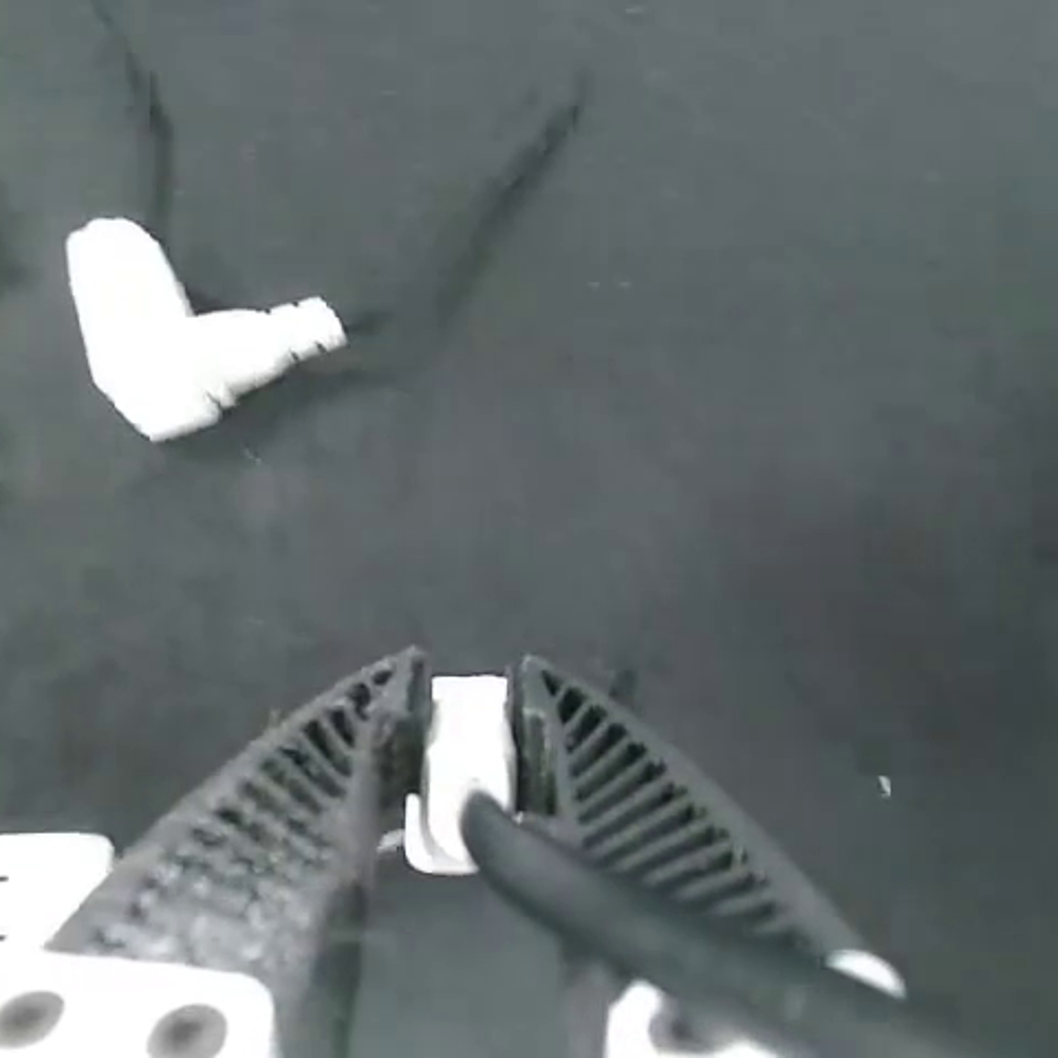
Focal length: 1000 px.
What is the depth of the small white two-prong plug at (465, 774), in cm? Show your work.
Physical span ~ 1.1 cm
Opposite edges: (422, 774), (514, 774)
Apparent span = 514 - 422 = 92 px
Distance from the camera = focal length * physical span / apparent span = 1000 * 1.1 / 92 = 12.0 cm
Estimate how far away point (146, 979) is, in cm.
7.4
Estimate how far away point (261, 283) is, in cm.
27.9
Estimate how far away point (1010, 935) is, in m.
0.220
